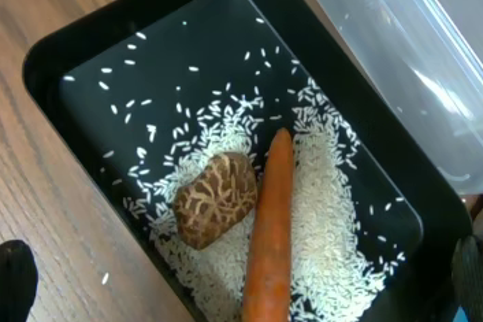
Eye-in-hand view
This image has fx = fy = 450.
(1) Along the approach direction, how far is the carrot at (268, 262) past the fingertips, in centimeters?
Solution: 12.9 centimeters
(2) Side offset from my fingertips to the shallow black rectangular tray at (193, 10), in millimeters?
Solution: Left 39 millimeters
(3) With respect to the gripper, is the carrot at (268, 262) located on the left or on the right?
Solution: Right
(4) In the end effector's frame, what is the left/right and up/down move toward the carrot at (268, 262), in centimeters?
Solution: Right 1.4 centimeters, then down 13.2 centimeters
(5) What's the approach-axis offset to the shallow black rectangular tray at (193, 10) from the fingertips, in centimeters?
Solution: 25.9 centimeters
